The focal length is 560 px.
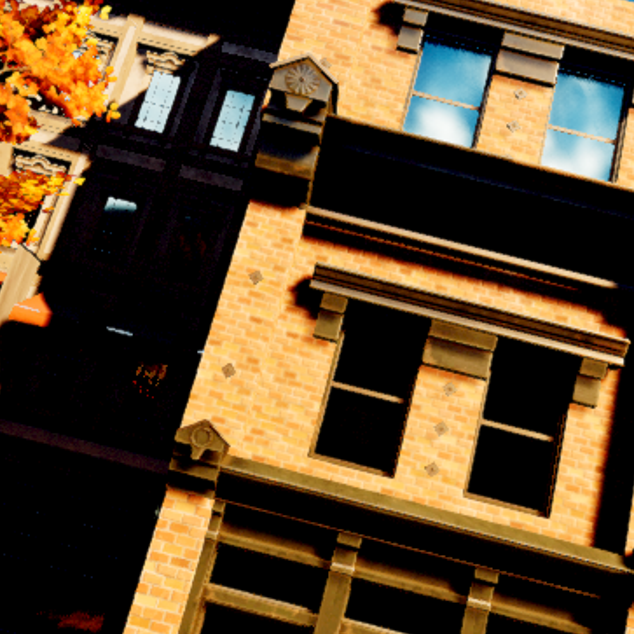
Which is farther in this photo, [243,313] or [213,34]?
[213,34]

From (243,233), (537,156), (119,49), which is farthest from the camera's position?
(119,49)

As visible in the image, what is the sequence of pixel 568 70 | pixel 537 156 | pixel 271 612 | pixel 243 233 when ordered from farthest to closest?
pixel 568 70 → pixel 537 156 → pixel 243 233 → pixel 271 612

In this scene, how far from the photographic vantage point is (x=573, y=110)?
302 inches

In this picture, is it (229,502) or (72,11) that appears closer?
(229,502)

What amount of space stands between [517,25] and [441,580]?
6996 millimetres

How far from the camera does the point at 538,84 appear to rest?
7.64m

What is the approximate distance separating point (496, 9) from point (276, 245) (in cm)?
429

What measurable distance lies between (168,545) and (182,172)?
823cm

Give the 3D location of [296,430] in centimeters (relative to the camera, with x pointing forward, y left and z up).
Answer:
(629, 24, -134)

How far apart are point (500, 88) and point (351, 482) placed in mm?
5409

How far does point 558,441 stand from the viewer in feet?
20.8

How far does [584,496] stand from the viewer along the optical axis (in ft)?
19.9

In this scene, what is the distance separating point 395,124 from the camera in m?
7.45

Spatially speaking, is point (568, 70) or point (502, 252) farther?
point (568, 70)

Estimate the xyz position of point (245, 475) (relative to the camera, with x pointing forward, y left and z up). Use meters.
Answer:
(5.69, 0.75, -1.69)

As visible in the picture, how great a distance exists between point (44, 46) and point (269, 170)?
2531mm

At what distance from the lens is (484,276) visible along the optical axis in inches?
272

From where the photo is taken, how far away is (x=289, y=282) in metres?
6.87

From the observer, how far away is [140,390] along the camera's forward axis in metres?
10.5

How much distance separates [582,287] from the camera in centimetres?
681

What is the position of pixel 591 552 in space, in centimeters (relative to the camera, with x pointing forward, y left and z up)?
(555, -290, -251)

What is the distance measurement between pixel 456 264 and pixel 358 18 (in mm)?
3389
